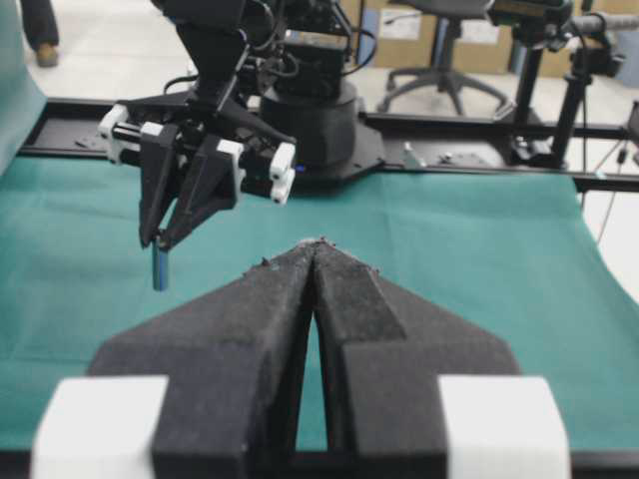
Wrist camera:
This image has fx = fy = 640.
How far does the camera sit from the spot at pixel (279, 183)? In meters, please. 0.406 meters
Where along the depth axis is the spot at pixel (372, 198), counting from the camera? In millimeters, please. 684 millimeters
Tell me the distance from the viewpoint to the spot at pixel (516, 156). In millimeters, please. 801 millimeters
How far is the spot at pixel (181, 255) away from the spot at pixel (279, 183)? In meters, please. 0.198 meters
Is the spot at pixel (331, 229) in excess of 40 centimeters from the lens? Yes
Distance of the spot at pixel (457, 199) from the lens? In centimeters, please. 68.9 centimeters
